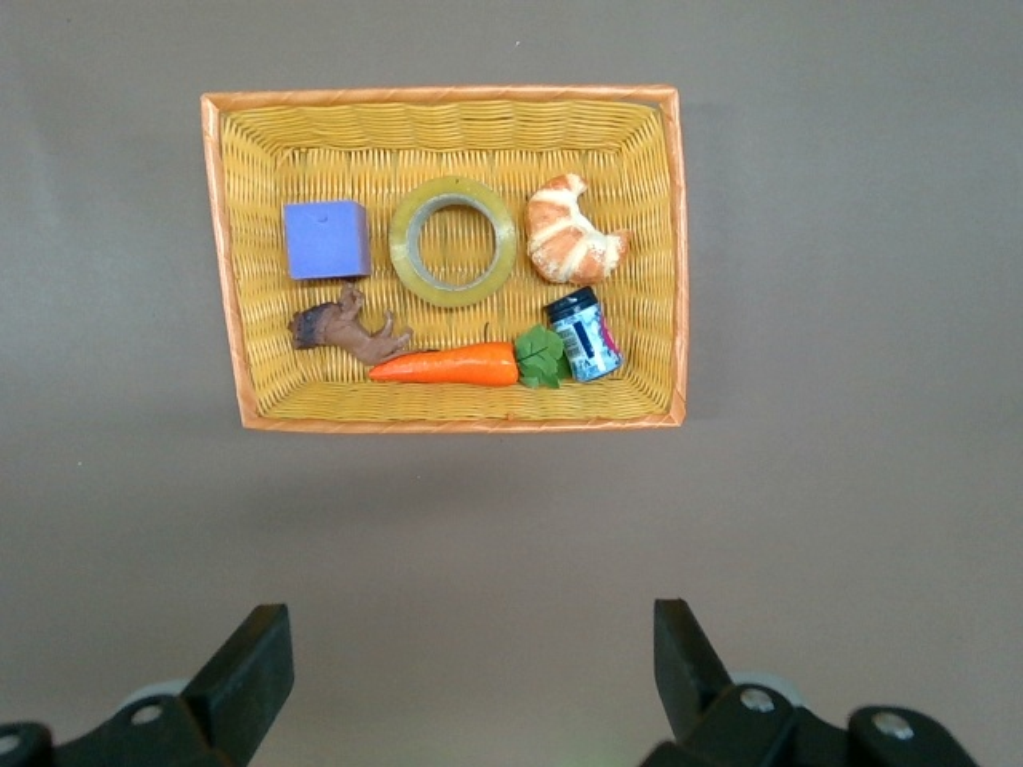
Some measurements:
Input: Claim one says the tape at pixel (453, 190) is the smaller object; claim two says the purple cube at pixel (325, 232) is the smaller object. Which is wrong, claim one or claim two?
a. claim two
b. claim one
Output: b.
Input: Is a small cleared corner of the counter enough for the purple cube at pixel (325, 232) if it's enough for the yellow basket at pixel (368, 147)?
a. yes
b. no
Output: a.
